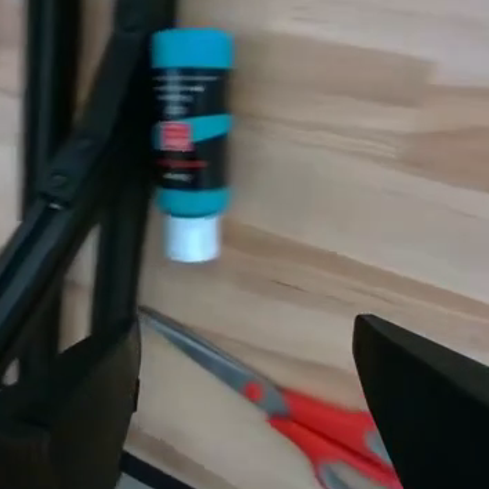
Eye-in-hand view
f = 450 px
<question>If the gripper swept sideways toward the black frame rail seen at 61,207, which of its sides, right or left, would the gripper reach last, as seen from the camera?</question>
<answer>Left.</answer>
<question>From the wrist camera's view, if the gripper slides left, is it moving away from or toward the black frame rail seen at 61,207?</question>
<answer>Toward.</answer>
